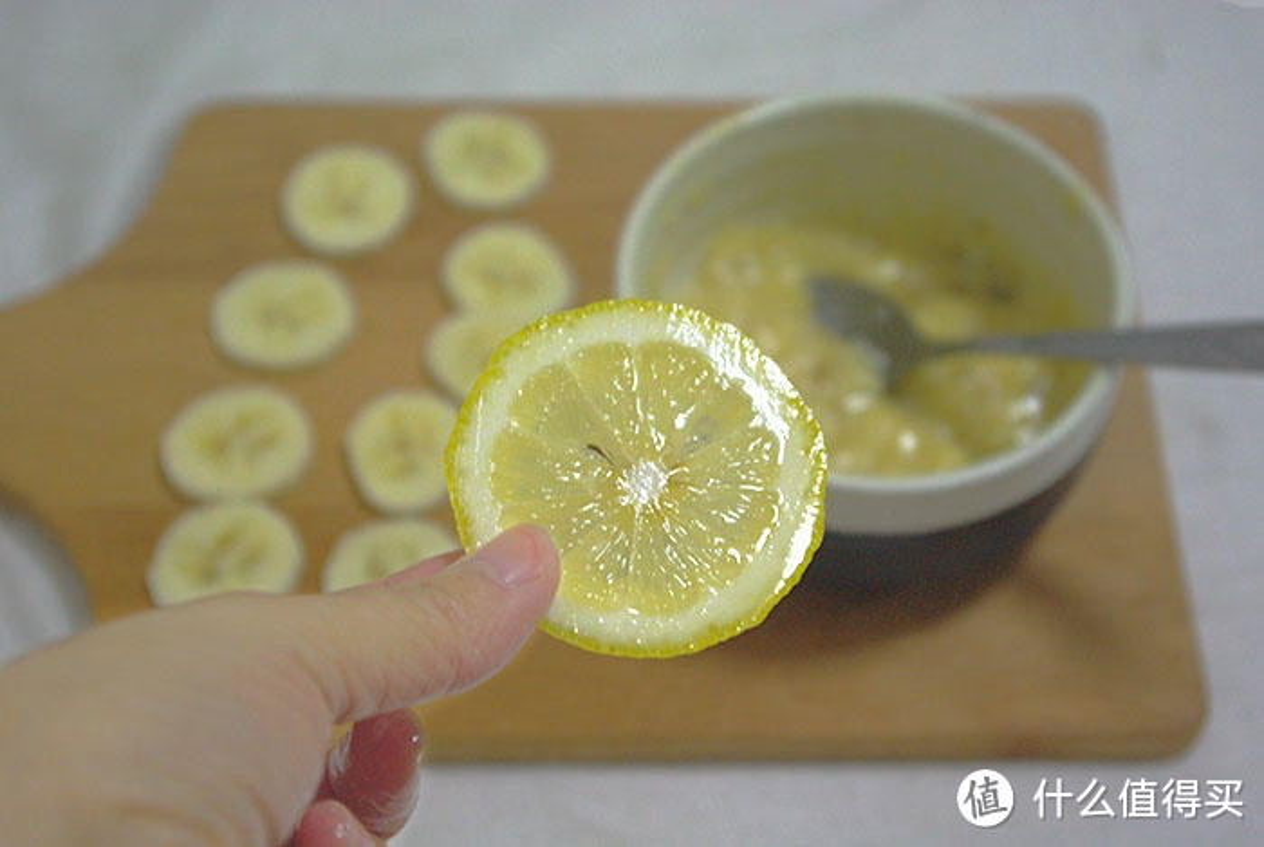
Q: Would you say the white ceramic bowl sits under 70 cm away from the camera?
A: Yes
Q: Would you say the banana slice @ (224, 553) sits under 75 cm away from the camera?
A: Yes
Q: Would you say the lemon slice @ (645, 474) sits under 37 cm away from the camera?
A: Yes
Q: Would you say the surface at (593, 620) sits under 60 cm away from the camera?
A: Yes
